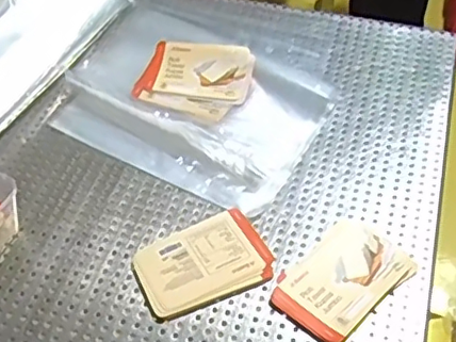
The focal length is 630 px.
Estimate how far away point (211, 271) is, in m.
0.67
